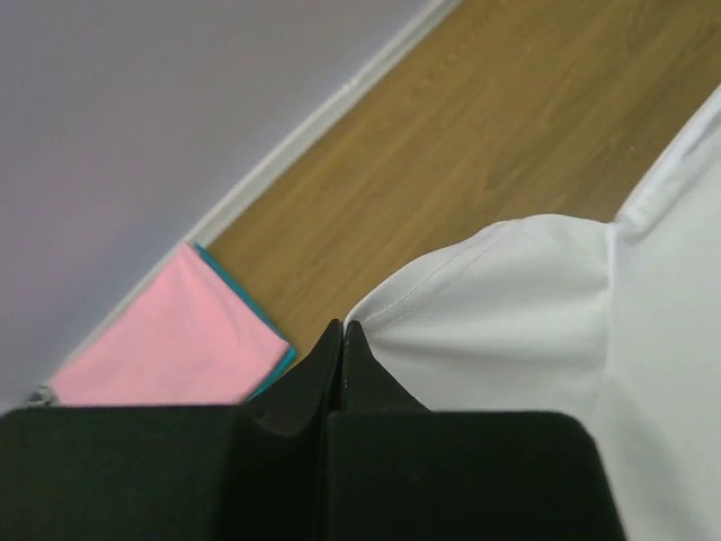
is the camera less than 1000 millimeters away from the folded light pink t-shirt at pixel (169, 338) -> Yes.
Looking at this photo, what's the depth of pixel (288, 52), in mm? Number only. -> 560
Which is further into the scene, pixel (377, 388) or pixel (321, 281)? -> pixel (321, 281)
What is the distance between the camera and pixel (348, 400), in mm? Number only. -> 81
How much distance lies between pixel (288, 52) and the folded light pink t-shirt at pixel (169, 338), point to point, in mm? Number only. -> 384
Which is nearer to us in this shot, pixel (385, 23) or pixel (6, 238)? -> pixel (6, 238)
